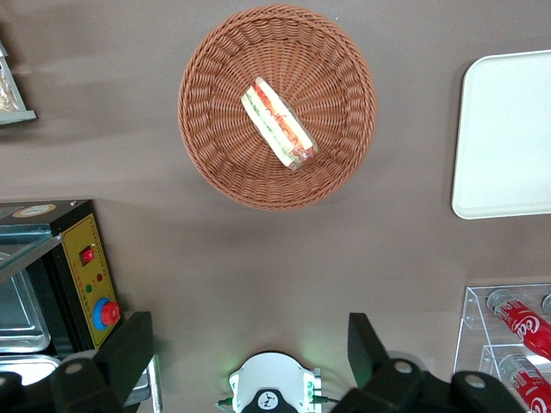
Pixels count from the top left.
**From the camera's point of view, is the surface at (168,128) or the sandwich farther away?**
The surface at (168,128).

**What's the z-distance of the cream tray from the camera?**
About 0.542 m.

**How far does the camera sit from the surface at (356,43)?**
About 0.504 m.

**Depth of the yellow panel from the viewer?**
About 0.573 m.

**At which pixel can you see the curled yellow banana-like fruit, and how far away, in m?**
Curled yellow banana-like fruit not visible.

